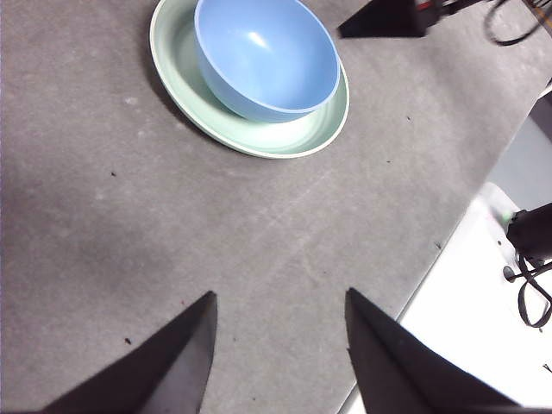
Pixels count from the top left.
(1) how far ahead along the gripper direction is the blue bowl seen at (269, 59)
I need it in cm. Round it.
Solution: The blue bowl seen at (269, 59) is 33 cm ahead.
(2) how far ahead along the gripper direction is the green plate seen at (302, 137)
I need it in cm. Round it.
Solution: The green plate seen at (302, 137) is 29 cm ahead.
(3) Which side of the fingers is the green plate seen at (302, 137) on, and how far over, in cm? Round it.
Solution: Roughly 2 cm right for the green plate seen at (302, 137).
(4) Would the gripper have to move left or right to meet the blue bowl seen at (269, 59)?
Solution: For the blue bowl seen at (269, 59), it's left.
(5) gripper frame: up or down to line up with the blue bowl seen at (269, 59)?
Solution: In the end effector's frame, the vertical direction toward the blue bowl seen at (269, 59) is up.
